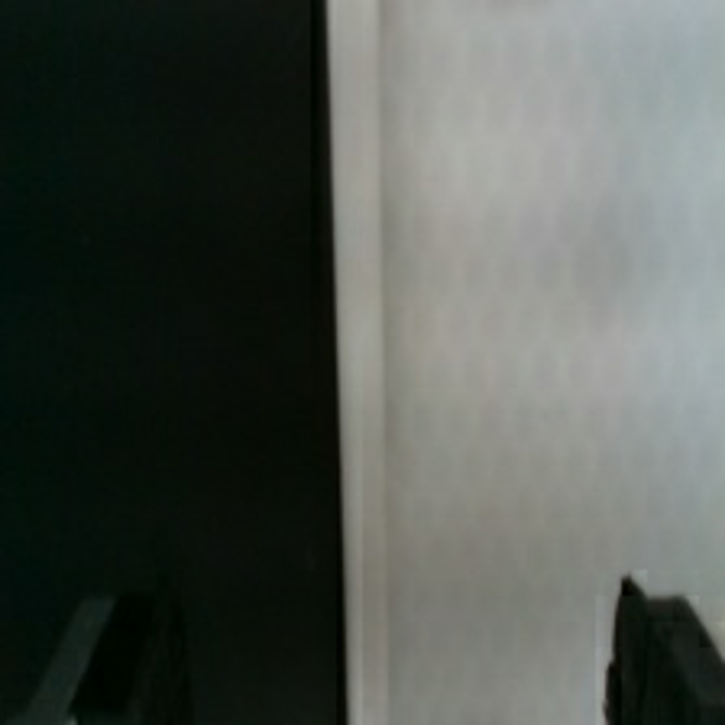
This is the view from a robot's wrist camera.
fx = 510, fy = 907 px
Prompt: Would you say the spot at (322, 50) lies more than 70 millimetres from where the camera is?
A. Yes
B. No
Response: A

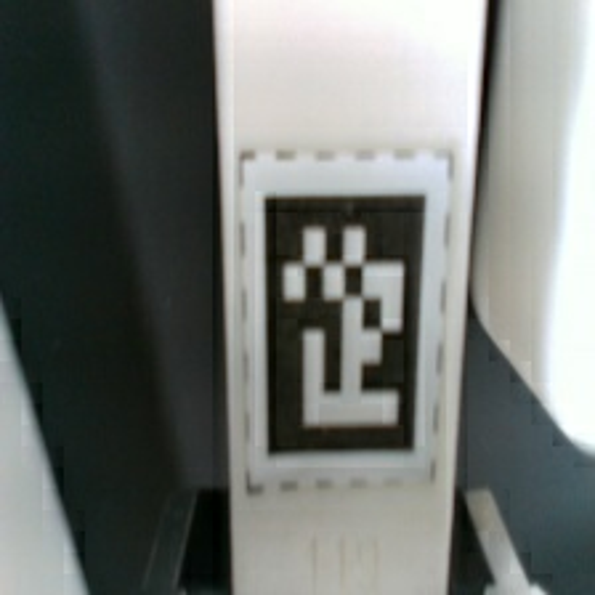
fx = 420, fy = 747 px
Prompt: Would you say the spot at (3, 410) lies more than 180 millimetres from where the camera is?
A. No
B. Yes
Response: A

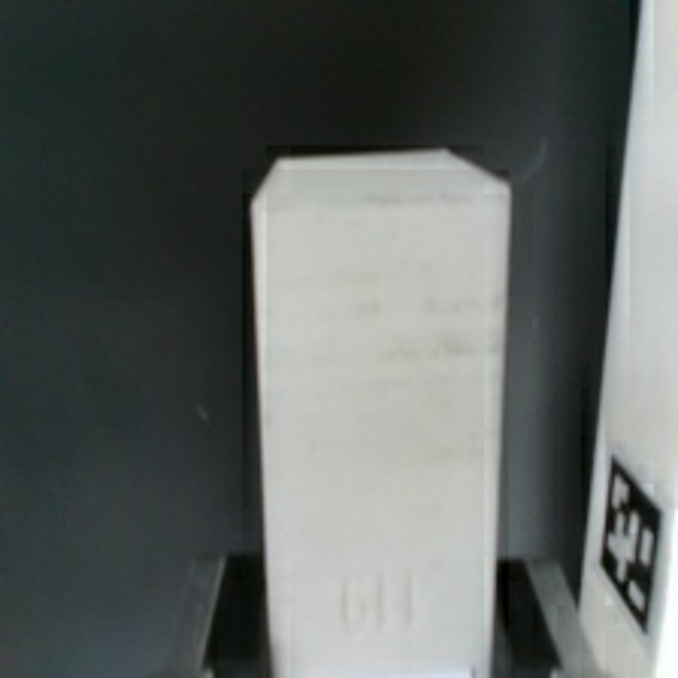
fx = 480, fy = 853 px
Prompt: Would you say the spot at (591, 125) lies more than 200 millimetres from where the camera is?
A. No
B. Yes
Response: A

